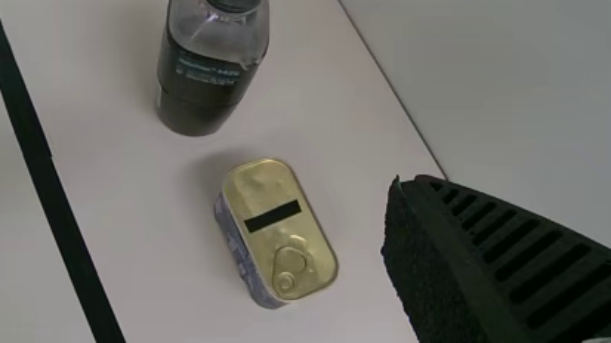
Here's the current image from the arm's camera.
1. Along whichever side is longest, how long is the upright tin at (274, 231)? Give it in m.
0.099 m
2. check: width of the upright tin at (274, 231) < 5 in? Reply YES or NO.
YES
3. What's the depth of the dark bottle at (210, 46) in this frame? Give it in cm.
35.9 cm
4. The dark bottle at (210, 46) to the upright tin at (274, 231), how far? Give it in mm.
134 mm
